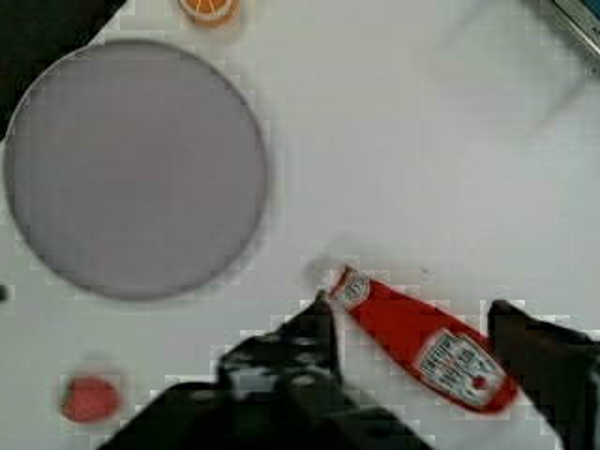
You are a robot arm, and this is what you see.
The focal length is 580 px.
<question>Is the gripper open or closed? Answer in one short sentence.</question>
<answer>The gripper is open, with a gap between its fingers.</answer>
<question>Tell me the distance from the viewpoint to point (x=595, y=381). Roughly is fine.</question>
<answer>13 cm, roughly.</answer>
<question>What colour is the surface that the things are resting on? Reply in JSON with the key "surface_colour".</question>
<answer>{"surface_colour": "white"}</answer>
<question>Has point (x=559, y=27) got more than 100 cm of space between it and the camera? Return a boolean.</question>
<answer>False</answer>
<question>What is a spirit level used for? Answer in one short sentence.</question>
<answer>A spirit level is used to check whether a surface is level or upright.</answer>
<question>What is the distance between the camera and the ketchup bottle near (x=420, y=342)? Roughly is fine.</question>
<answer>Around 55 cm.</answer>
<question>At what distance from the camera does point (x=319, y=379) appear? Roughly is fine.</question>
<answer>Estimated at 11 cm.</answer>
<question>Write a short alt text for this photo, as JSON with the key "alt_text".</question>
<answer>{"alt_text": "Black gripper fingers near a red bottle, with a round grey disc and small fruit-like items nearby"}</answer>
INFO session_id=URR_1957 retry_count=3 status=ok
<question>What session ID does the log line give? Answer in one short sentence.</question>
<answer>The session ID is URR_1957.</answer>
